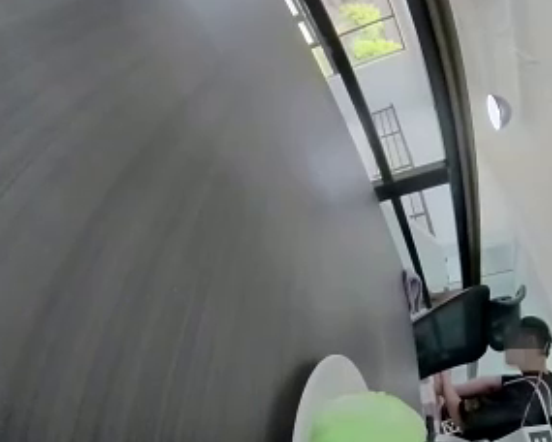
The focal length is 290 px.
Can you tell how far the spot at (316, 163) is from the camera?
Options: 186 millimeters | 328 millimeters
328 millimeters
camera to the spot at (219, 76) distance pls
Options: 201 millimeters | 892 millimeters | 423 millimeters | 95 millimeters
201 millimeters
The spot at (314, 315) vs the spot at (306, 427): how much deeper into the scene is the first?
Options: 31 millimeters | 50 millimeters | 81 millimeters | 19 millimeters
81 millimeters
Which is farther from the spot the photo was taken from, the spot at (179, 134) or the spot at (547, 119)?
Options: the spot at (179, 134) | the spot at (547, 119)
the spot at (547, 119)
